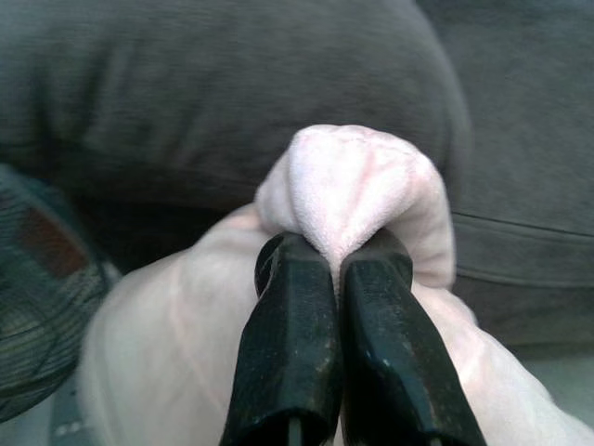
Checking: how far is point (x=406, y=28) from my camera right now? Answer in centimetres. about 18.5 centimetres
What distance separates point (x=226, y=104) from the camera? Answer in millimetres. about 149 millimetres
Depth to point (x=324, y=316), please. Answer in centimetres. about 6.1 centimetres
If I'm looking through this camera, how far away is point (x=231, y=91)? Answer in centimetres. about 14.8 centimetres
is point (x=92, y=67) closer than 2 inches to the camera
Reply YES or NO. NO
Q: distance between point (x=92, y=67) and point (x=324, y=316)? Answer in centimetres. about 13.4 centimetres
